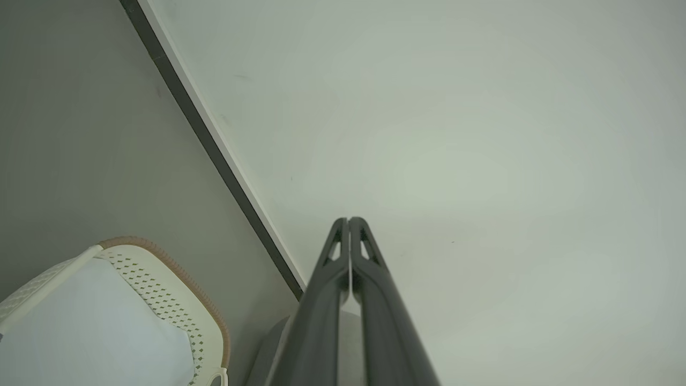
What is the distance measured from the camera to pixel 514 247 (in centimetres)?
74.5

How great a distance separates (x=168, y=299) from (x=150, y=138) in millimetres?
327

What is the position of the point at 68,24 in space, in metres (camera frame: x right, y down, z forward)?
(-0.455, -0.272, 0.407)

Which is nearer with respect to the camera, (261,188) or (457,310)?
(261,188)

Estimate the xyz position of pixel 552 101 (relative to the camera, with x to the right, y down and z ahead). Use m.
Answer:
(0.439, -0.176, 0.528)

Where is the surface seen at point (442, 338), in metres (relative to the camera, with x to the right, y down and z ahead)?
(0.409, 0.613, 1.043)

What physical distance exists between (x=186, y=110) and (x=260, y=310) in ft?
1.885

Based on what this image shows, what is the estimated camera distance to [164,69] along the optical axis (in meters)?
0.572

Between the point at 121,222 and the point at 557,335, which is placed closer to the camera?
the point at 121,222

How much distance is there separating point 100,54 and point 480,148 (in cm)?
79.1

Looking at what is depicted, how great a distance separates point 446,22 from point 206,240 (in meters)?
0.690

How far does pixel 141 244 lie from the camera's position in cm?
35.5

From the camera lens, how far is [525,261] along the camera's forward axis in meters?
0.767

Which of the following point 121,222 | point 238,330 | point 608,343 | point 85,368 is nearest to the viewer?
point 85,368

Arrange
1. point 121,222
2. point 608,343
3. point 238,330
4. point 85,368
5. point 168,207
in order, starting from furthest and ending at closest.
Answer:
point 608,343 → point 238,330 → point 168,207 → point 121,222 → point 85,368

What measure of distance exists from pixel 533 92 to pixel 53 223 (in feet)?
2.828

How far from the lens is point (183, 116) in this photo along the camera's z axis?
61.9cm

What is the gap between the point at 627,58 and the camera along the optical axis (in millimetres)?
460

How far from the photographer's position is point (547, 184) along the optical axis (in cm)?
62.7

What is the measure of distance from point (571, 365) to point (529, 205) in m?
0.935

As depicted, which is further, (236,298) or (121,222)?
(236,298)

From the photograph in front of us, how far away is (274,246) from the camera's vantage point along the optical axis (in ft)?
2.773

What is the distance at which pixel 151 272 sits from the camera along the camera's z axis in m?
0.382
